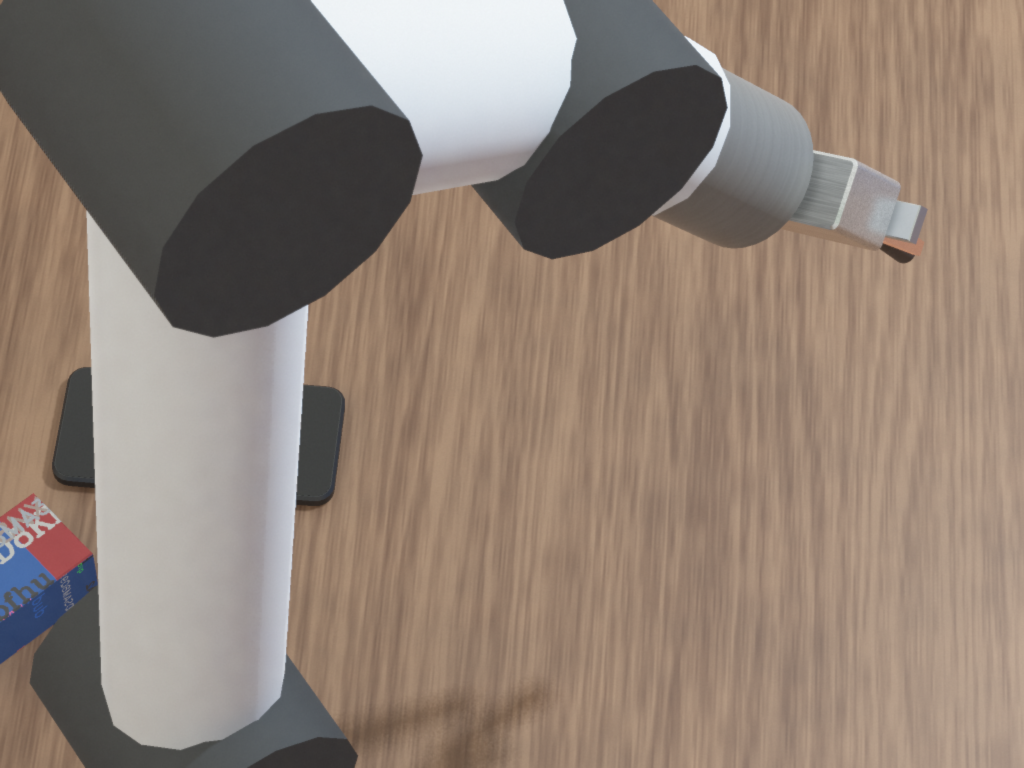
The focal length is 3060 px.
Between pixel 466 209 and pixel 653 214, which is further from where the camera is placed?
pixel 466 209

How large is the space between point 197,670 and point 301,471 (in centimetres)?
39.0

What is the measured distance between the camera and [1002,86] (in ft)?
5.615

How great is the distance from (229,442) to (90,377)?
54.8 centimetres

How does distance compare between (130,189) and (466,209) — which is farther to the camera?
(466,209)

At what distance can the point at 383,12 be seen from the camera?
1001 millimetres

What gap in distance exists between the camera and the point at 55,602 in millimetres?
1492

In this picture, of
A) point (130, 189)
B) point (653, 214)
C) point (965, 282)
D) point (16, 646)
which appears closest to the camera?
point (130, 189)

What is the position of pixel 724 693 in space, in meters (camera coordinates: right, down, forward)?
(0.104, 0.152, 1.497)

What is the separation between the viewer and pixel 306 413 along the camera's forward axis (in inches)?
61.77

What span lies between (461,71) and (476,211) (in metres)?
0.627

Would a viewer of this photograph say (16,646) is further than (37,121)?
Yes

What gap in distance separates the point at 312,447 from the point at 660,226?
0.774ft

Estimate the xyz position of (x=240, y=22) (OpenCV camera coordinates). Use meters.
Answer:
(-0.081, -0.108, 0.916)

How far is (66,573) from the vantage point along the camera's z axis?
4.856 ft

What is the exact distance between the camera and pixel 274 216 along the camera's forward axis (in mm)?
925

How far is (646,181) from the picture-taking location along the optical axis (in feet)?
3.767

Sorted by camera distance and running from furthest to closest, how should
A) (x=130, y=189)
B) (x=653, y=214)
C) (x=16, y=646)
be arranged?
1. (x=16, y=646)
2. (x=653, y=214)
3. (x=130, y=189)

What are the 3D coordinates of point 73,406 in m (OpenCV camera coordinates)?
(-0.225, 0.012, 1.567)

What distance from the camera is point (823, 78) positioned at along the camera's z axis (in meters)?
1.711

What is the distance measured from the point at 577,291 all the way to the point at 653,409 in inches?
3.28

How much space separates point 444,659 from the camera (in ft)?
4.929

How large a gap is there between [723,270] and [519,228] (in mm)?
530
